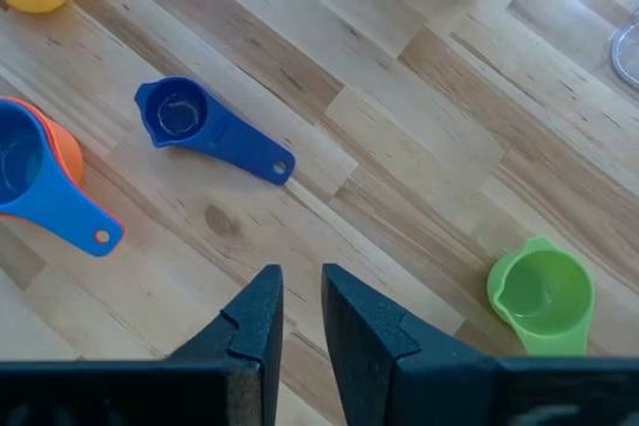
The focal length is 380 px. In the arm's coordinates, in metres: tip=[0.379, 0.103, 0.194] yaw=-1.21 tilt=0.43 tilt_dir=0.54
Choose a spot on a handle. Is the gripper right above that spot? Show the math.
Handle: at (55, 206)
Spot straight below the gripper: (302, 252)
Offset right in the picture: about -0.169 m
Offset up in the picture: about 0.033 m
Picture right, in the arm's axes = (cos(yaw), sin(yaw)) = (cos(-1.21), sin(-1.21)) = (0.353, -0.936)
Picture up, in the arm's axes = (-sin(yaw), cos(yaw)) = (0.936, 0.353)
Move = offset right * picture right + offset up * picture up = -0.169 * (0.353, -0.936) + 0.033 * (0.936, 0.353) = (-0.029, 0.170) m
New position = tip + move = (0.379, 0.103) + (-0.029, 0.170) = (0.350, 0.273) m
Length of the move = sqrt((-0.029)^2 + 0.170^2) = 0.172 m
Lined up (within 0.02 m)? 0.172 >= 0.02, so no
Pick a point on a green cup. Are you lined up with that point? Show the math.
Green cup: at (541, 290)
Spot straight below the gripper: (302, 252)
Offset right in the picture: about 0.187 m
Offset up in the picture: about -0.030 m
Picture right, in the arm's axes = (cos(yaw), sin(yaw)) = (cos(-1.21), sin(-1.21)) = (0.353, -0.936)
Picture up, in the arm's axes = (-sin(yaw), cos(yaw)) = (0.936, 0.353)
Move = offset right * picture right + offset up * picture up = 0.187 * (0.353, -0.936) + (-0.030) * (0.936, 0.353) = (0.038, -0.186) m
New position = tip + move = (0.379, 0.103) + (0.038, -0.186) = (0.417, -0.083) m
Length of the move = sqrt(0.038^2 + (-0.186)^2) = 0.190 m
Lined up (within 0.02 m)? 0.190 >= 0.02, so no
